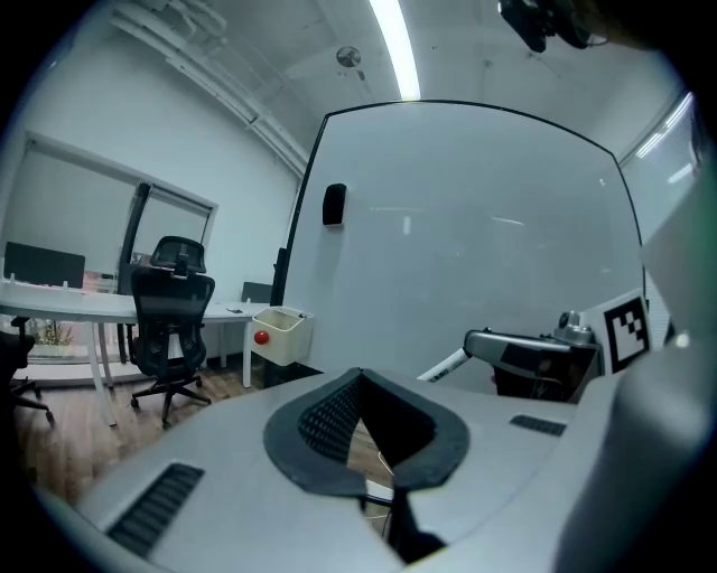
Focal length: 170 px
Along the camera's viewing axis, the spot at pixel 443,160 is 13.5 inches out.
Along the camera's viewing axis, the spot at pixel 259,237 is 80.4 inches out.
Along the camera's viewing axis, the spot at pixel 204,288 is 34.5 inches out.
Along the camera's viewing axis, the spot at pixel 452,392 is 2.7 inches out.
Along the camera's viewing axis, the spot at pixel 452,232 is 13.0 inches out.
